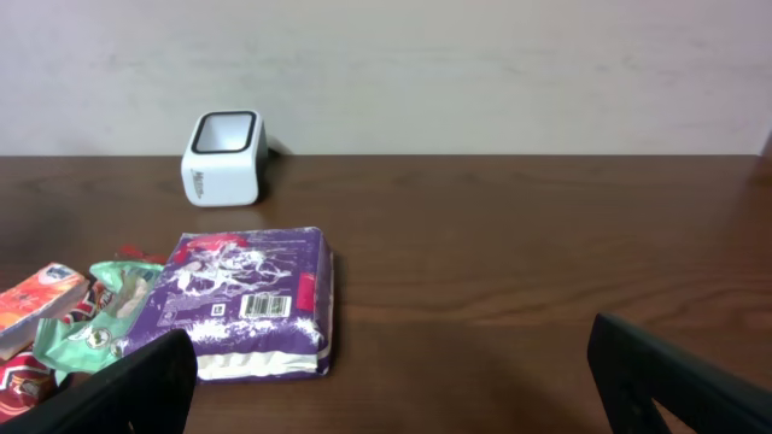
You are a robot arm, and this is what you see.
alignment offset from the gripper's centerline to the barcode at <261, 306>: 80 mm to the left; 89 mm down
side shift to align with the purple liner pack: 95 mm to the left
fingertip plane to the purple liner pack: 147 mm
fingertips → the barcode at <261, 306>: 180 mm
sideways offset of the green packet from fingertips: 197 mm to the left
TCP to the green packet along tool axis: 118 mm
